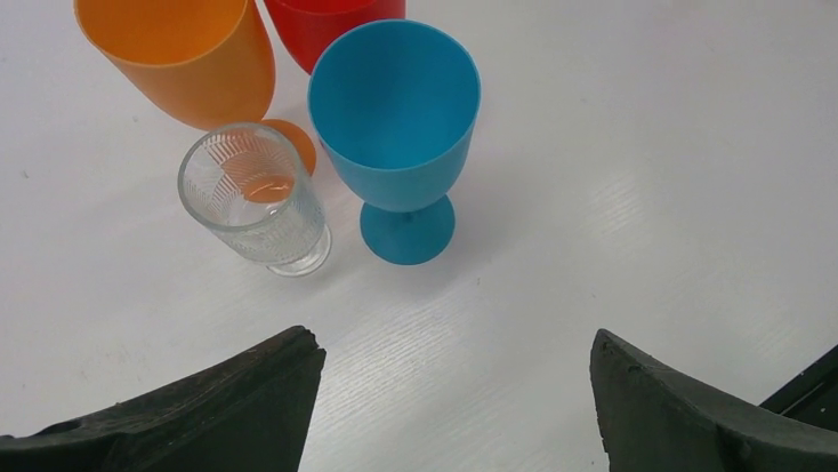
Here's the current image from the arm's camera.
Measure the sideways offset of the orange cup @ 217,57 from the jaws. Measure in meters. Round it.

0.12 to the left

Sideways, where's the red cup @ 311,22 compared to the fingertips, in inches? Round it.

3 to the left

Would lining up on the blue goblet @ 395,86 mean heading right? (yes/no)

no

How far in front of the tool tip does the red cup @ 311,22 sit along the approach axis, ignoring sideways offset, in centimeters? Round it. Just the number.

18

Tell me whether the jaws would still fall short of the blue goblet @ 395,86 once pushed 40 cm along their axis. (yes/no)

no

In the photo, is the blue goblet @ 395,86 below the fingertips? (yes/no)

no

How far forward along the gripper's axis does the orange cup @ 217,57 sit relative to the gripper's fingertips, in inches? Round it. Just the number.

6

